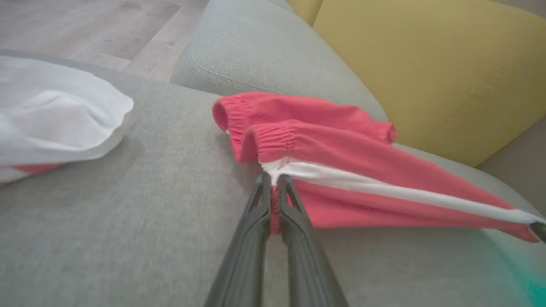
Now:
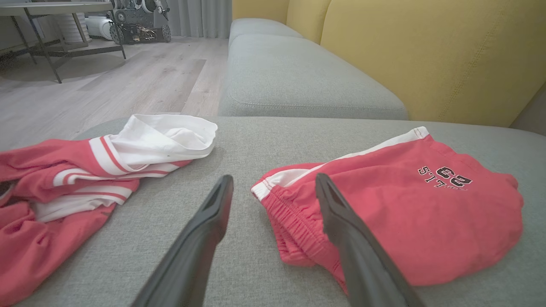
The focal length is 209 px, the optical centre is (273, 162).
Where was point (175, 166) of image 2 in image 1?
[24, 173]
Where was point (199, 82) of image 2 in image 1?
[166, 30]
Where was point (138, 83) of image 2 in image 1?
[86, 11]
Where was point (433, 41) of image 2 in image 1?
[436, 59]
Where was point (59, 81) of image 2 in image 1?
out of view
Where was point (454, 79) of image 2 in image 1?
[447, 108]
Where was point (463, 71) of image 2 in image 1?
[459, 101]
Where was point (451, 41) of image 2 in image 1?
[457, 66]
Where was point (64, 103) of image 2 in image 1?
out of view
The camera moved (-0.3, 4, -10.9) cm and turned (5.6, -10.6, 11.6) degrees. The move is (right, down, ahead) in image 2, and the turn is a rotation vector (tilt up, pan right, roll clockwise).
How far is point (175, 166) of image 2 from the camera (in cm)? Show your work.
In image 1: (24, 173)
Lens distortion: too large to triangulate
Estimated depth ≈ 24.2 cm
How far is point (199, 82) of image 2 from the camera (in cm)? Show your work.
In image 1: (166, 30)
Lens distortion: small
Corrected for the turn = (166, 30) rotated by (-5.6, 10.6, -11.6) degrees = (196, 83)
Shift in x = 196 − 199 = -3 px, too small to triangulate
Estimated depth ≈ 157.6 cm
